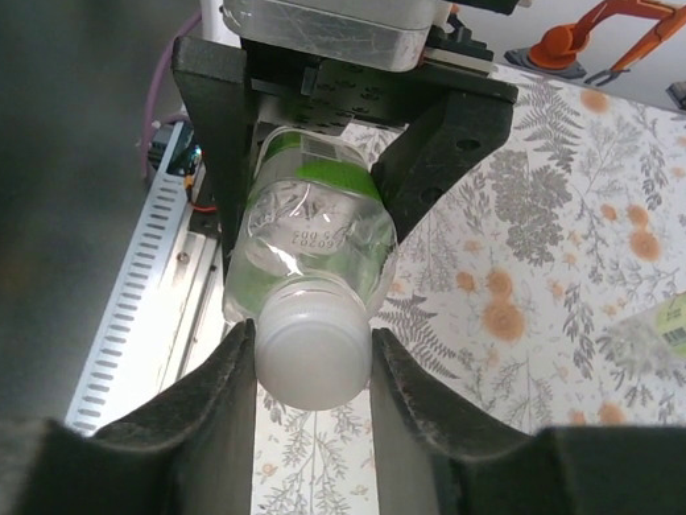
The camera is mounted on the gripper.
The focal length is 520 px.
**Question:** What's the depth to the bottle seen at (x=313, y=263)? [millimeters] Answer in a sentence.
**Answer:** Measured from the camera, the bottle seen at (x=313, y=263) is 162 mm away.

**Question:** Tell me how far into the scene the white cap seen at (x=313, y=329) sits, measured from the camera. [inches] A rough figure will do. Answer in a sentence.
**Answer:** Relative to the camera, the white cap seen at (x=313, y=329) sits at a depth of 5 in.

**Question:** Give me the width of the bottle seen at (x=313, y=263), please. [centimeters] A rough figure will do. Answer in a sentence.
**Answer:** The width across the bottle seen at (x=313, y=263) works out to 6 cm.

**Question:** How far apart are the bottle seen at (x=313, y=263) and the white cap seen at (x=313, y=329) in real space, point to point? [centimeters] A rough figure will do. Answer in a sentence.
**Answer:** A straight line from the bottle seen at (x=313, y=263) to the white cap seen at (x=313, y=329) would be 3 cm long.

